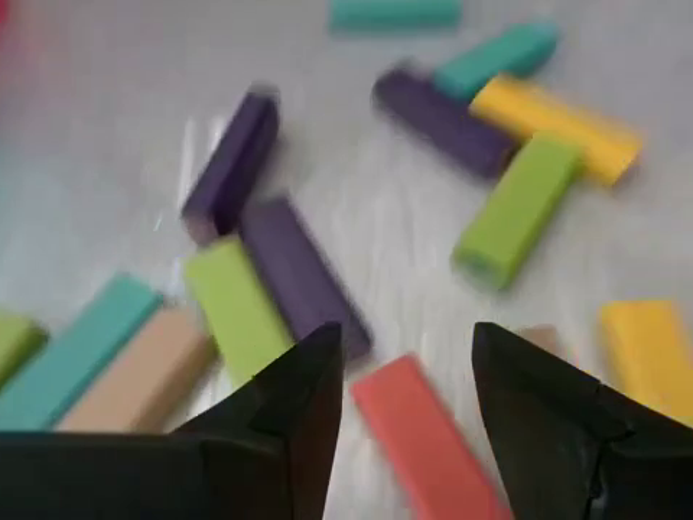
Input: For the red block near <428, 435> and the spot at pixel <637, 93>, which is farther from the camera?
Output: the spot at pixel <637, 93>
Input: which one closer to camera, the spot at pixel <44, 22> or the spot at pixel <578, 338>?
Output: the spot at pixel <578, 338>
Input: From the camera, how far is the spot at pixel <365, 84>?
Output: 10.0 inches
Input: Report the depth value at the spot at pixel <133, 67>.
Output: 10.7 inches
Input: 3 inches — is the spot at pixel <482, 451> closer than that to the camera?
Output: no
